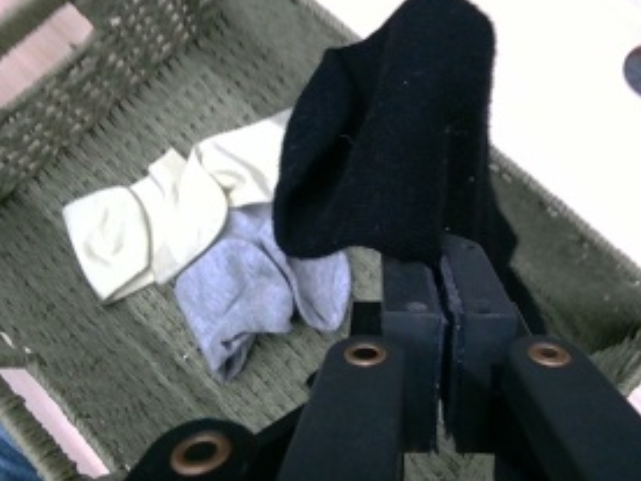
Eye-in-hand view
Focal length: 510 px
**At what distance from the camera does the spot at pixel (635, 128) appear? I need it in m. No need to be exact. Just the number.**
0.35

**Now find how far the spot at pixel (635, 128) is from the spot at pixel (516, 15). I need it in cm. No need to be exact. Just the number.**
13

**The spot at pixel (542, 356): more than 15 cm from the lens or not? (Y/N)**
N.

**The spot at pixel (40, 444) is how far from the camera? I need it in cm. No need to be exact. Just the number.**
25

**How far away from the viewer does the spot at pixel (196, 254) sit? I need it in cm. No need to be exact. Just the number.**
35

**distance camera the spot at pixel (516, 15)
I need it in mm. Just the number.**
383

